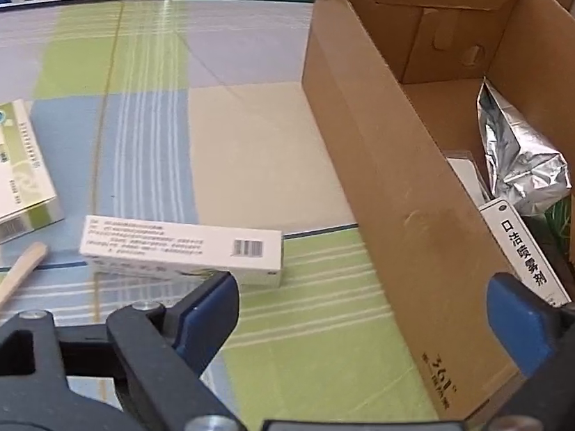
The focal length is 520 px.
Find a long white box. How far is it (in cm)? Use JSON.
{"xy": [182, 244], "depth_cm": 29.2}
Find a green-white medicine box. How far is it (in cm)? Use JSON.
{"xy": [6, 175], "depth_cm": 30.3}
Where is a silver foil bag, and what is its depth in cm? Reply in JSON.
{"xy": [521, 157], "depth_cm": 40.3}
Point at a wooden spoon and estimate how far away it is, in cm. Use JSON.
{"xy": [12, 285], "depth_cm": 26.9}
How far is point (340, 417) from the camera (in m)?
0.271
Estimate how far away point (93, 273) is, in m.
0.300
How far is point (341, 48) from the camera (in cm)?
36.5
